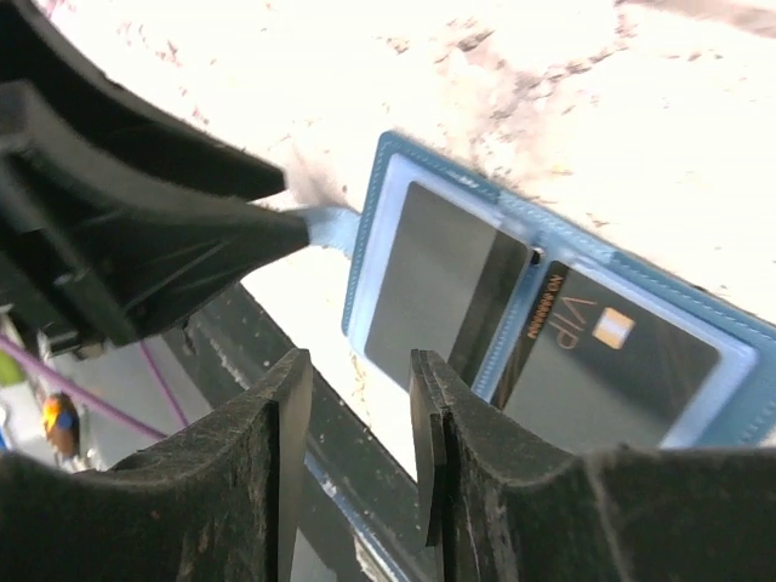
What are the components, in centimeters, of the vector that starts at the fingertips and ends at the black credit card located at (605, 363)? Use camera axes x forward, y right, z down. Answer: (1.2, 7.4, 0.3)
